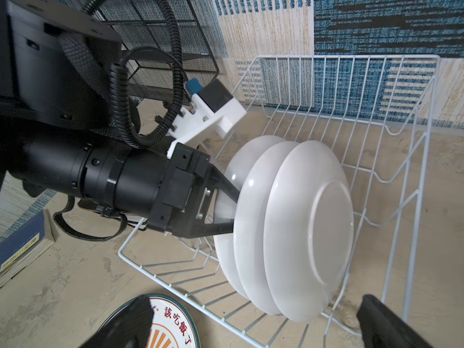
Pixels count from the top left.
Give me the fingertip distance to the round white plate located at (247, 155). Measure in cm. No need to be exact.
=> 16cm
